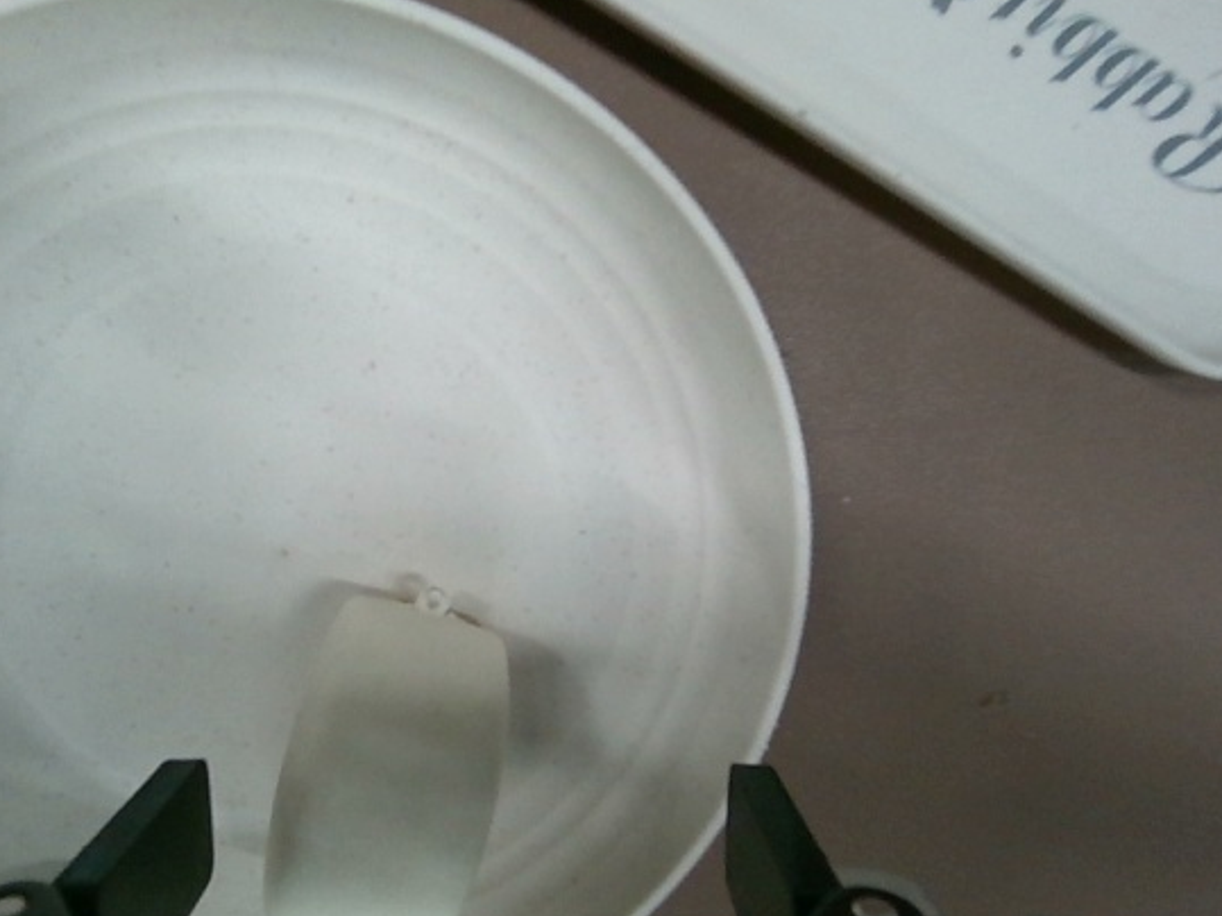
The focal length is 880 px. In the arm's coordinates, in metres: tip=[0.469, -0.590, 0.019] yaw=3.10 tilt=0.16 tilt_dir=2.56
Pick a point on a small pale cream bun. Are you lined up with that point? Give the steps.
Small pale cream bun: pixel (386, 781)
Going straight down, the gripper lands at: (468, 815)
Error right in the image: about -0.015 m
Error up in the image: about 0.016 m
Image right, in the arm's axes = (cos(yaw), sin(yaw)) = (cos(3.10), sin(3.10)) = (-0.999, 0.042)
Image up, in the arm's axes = (-sin(yaw), cos(yaw)) = (-0.042, -0.999)
Move = error right * image right + error up * image up = -0.015 * (-0.999, 0.042) + 0.016 * (-0.042, -0.999) = (0.014, -0.017) m
Target = tip + move = (0.469, -0.590) + (0.014, -0.017) = (0.483, -0.607) m
Distance to move = sqrt(0.014^2 + (-0.017)^2) = 0.022 m
Lined up (within 0.02 m)? 0.022 >= 0.02, so no
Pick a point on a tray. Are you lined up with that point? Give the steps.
Tray: pixel (1062, 112)
Going straight down, the gripper lands at: (468, 815)
Error right in the image: about 0.125 m
Error up in the image: about 0.131 m
Image right, in the arm's axes = (cos(yaw), sin(yaw)) = (cos(3.10), sin(3.10)) = (-0.999, 0.042)
Image up, in the arm's axes = (-sin(yaw), cos(yaw)) = (-0.042, -0.999)
Move = error right * image right + error up * image up = 0.125 * (-0.999, 0.042) + 0.131 * (-0.042, -0.999) = (-0.130, -0.126) m
Target = tip + move = (0.469, -0.590) + (-0.130, -0.126) = (0.339, -0.716) m
Distance to move = sqrt((-0.130)^2 + (-0.126)^2) = 0.181 m
Lined up (within 0.02 m)? 0.181 >= 0.02, so no
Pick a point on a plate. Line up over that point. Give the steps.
Plate: pixel (64, 270)
Going straight down, the gripper lands at: (468, 815)
Error right in the image: about -0.069 m
Error up in the image: about 0.101 m
Image right, in the arm's axes = (cos(yaw), sin(yaw)) = (cos(3.10), sin(3.10)) = (-0.999, 0.042)
Image up, in the arm's axes = (-sin(yaw), cos(yaw)) = (-0.042, -0.999)
Move = error right * image right + error up * image up = -0.069 * (-0.999, 0.042) + 0.101 * (-0.042, -0.999) = (0.065, -0.104) m
Target = tip + move = (0.469, -0.590) + (0.065, -0.104) = (0.534, -0.694) m
Distance to move = sqrt(0.065^2 + (-0.104)^2) = 0.123 m
Lined up already (within 0.02 m)? 0.123 >= 0.02, so no
